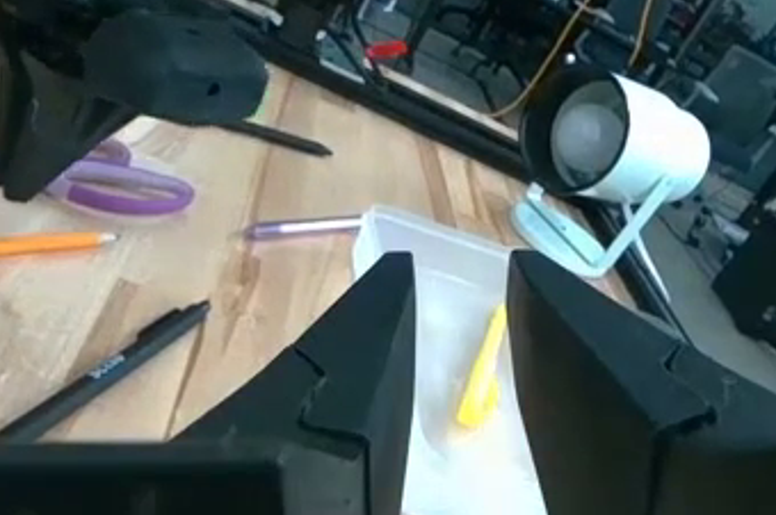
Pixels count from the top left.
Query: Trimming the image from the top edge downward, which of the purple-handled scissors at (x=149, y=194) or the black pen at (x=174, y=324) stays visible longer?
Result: The black pen.
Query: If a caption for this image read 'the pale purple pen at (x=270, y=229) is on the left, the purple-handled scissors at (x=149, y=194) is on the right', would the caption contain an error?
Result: Yes.
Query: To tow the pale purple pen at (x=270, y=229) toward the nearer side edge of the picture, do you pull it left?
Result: Yes.
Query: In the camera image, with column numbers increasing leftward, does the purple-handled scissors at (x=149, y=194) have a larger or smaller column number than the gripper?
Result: Larger.
